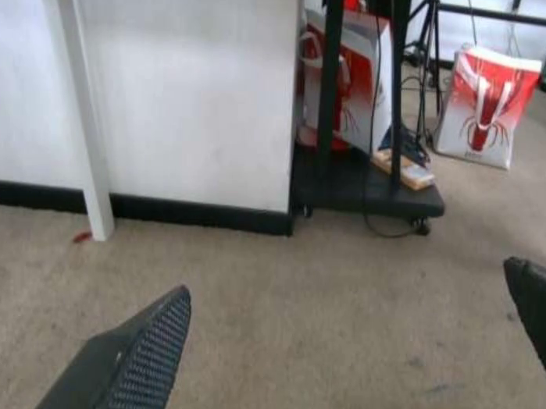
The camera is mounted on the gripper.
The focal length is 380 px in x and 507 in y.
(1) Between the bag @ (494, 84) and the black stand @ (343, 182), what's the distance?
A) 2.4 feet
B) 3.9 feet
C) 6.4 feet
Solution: A
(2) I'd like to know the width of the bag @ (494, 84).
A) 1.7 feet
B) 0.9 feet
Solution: B
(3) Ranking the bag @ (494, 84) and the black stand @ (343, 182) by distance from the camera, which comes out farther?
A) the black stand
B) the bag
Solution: B
